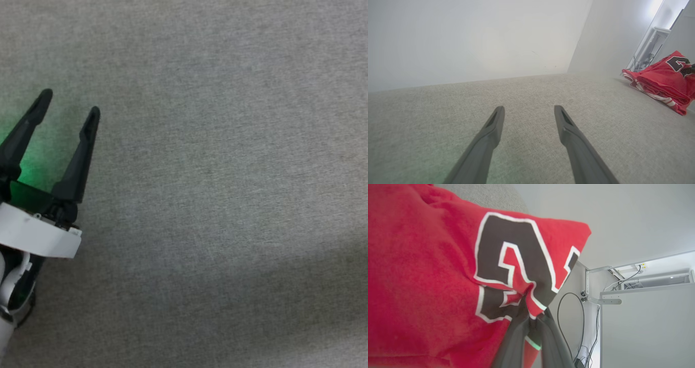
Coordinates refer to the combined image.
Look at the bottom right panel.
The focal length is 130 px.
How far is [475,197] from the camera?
19.4cm

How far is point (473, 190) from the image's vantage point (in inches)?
7.60
